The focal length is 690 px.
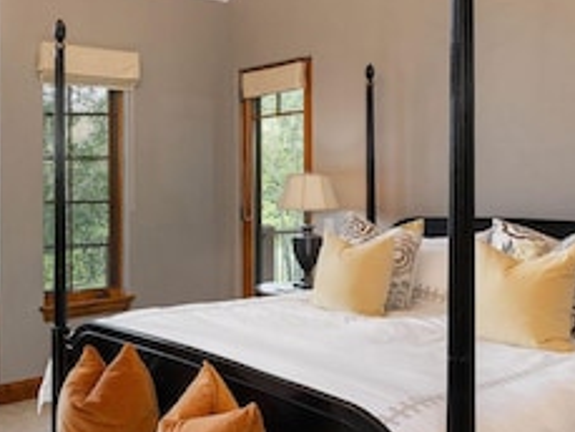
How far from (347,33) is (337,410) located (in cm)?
321

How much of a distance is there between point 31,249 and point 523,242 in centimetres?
291

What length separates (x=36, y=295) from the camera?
172 inches

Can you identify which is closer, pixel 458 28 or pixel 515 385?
pixel 458 28

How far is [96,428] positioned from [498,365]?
1331 millimetres

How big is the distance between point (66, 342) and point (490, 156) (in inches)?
96.9

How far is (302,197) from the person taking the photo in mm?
4462

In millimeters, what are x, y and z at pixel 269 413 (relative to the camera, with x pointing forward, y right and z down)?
(2157, -73, 606)

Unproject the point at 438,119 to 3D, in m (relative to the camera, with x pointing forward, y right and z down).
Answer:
(4.20, 0.83, -0.57)

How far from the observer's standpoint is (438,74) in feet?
13.8

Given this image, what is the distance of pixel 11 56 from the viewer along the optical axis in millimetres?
4164

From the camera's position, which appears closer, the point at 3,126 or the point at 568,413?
the point at 568,413

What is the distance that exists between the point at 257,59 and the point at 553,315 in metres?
3.16

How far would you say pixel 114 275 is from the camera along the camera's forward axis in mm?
4936

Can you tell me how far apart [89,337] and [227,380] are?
85 centimetres

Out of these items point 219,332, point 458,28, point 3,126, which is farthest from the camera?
point 3,126

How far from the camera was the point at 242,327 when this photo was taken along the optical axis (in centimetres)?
283

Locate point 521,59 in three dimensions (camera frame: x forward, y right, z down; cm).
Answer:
(387, 118, -83)

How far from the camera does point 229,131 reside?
5420 millimetres

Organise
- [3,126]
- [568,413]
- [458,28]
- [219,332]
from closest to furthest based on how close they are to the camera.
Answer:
[458,28] → [568,413] → [219,332] → [3,126]

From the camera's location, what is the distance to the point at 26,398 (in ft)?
14.1

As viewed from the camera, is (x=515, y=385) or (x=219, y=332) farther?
(x=219, y=332)

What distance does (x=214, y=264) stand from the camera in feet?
17.8
